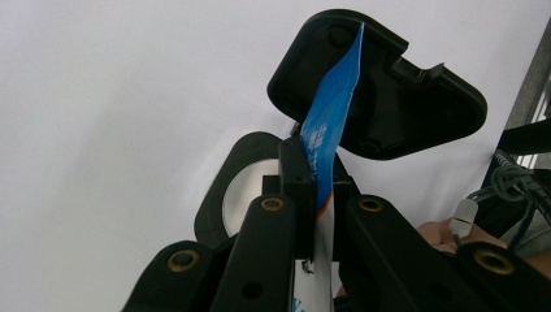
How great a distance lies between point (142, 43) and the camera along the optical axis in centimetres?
22.2

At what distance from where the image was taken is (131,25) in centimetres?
22.1

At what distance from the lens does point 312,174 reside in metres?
0.090

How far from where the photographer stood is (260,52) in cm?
23.8

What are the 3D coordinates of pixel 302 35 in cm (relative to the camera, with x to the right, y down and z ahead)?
(0.9, -4.1, 9.6)

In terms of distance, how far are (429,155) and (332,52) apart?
0.223 metres

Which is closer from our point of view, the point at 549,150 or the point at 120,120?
the point at 120,120

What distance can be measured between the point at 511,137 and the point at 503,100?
18.2 centimetres

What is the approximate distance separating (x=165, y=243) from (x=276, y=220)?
18.7cm

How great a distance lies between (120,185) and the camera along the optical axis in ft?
0.719

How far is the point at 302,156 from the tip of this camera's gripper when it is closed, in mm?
11

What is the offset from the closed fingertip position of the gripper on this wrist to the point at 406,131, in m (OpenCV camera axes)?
(0.046, -0.012, 0.009)

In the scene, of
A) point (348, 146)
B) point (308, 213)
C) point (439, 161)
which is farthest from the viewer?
point (439, 161)

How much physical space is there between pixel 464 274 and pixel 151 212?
216mm

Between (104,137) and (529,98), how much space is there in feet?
4.369

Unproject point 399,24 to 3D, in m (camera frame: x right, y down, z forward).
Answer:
(0.115, -0.122, 0.259)

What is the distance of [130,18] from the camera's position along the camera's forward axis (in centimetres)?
22.0

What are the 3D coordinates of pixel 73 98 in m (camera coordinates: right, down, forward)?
(-0.154, -0.044, 0.213)

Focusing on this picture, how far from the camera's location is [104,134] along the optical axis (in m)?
0.217

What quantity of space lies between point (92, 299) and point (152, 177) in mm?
104

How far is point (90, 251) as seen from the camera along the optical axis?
215 millimetres

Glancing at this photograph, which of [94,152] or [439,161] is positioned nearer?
[94,152]

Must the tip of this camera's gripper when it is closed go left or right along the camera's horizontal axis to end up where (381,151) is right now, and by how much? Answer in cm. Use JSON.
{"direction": "right", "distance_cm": 4.4}

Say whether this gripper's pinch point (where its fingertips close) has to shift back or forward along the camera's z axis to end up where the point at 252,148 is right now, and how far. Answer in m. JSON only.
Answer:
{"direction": "forward", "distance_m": 0.043}

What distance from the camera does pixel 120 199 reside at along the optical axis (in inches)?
8.62

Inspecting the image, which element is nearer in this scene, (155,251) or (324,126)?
(324,126)

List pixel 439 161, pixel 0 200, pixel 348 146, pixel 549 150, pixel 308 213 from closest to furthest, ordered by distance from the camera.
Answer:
pixel 308 213 < pixel 348 146 < pixel 0 200 < pixel 439 161 < pixel 549 150
